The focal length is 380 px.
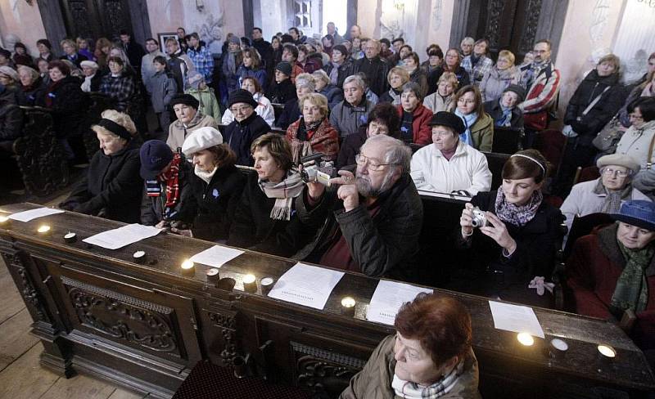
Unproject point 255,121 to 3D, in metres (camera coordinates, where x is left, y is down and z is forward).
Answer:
(0.78, -0.85, 4.12)

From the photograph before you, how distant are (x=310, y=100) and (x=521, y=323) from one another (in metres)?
3.01

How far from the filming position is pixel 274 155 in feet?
8.15

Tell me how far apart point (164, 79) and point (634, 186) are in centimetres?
708

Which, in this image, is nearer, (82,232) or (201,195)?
(82,232)

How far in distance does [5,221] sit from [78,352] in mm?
970

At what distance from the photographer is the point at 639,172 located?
345 cm

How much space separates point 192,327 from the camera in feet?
6.48

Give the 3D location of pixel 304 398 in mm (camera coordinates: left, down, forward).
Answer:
(107, 913, 1734)

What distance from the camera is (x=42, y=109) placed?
4.97m

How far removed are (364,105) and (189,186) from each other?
7.92 feet

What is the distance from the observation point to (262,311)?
1714 millimetres

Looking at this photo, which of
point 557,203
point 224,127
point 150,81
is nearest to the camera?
point 557,203

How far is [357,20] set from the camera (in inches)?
472

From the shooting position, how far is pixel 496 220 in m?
2.04

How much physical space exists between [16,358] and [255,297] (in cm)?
219

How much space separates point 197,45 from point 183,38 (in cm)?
101

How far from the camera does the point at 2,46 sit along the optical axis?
28.9 ft

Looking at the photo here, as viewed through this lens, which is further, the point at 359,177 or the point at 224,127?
the point at 224,127

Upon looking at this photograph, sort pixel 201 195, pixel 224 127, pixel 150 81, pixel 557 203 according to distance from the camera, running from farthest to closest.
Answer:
pixel 150 81, pixel 224 127, pixel 557 203, pixel 201 195

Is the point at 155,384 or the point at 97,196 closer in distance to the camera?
the point at 155,384

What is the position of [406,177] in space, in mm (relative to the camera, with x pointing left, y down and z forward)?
(-428, -118, 2053)

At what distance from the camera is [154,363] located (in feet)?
7.31
